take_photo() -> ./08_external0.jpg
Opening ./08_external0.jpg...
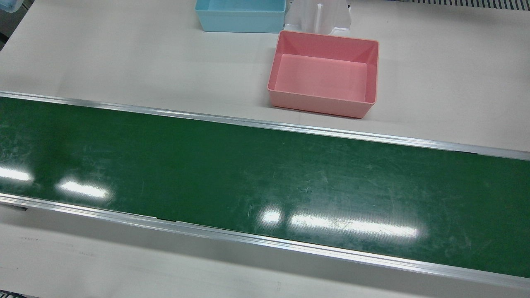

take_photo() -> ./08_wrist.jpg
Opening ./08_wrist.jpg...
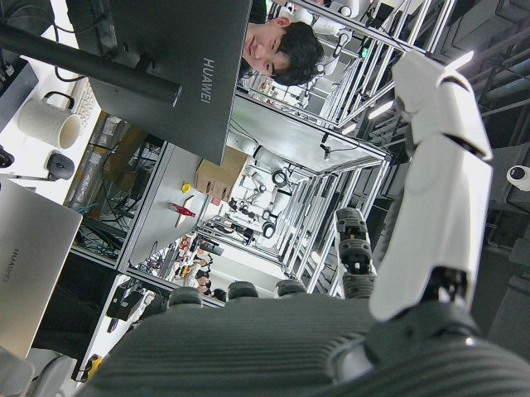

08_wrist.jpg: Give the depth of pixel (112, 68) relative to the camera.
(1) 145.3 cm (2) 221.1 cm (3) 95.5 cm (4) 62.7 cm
(4)
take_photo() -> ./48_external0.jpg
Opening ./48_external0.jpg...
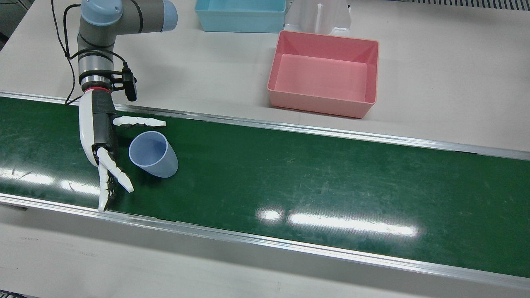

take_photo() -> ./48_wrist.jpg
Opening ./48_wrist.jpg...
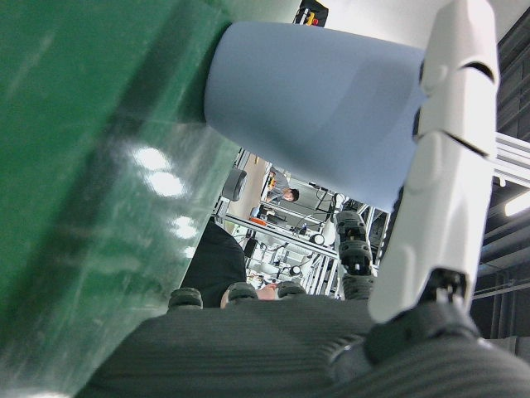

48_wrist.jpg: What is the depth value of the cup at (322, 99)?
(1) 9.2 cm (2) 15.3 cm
(2)
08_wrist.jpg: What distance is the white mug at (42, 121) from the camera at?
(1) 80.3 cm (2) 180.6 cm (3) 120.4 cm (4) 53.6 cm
(1)
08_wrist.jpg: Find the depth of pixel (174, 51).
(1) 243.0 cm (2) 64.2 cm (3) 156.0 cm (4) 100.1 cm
(2)
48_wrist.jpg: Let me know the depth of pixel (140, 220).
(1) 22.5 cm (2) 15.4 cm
(2)
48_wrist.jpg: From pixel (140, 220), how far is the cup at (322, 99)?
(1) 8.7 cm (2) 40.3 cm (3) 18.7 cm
(1)
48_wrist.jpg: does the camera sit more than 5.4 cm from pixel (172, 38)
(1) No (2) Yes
(2)
